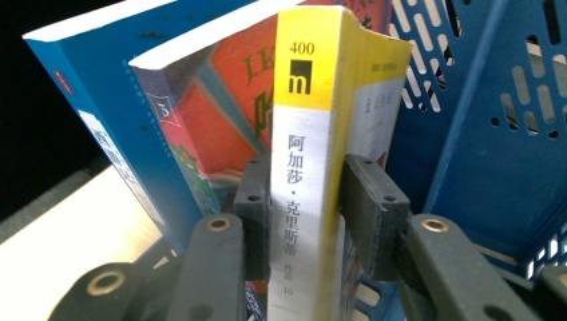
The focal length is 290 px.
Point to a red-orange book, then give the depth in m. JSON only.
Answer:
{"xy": [228, 100], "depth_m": 0.100}

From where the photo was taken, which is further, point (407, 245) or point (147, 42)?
point (147, 42)

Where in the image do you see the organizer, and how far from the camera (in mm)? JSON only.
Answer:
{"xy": [482, 134], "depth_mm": 219}

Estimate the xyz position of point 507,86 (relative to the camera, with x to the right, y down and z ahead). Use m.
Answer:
(0.150, -0.049, 0.192)

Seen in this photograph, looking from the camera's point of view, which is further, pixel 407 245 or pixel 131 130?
pixel 131 130

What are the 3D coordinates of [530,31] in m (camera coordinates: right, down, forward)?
(0.146, -0.076, 0.171)

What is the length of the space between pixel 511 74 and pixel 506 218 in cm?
13.2

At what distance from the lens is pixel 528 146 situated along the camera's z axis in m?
0.21

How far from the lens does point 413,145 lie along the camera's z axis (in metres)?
0.26

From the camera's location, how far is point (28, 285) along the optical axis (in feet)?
1.02

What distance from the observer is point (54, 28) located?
0.398ft

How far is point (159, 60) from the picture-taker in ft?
0.27

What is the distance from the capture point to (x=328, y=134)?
73 mm

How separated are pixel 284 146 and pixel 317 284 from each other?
44mm

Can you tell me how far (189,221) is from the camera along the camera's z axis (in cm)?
19.1

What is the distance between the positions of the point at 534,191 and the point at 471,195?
0.142 feet

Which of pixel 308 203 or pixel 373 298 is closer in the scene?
pixel 308 203

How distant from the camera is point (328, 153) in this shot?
0.07m

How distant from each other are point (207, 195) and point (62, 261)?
32.5 centimetres
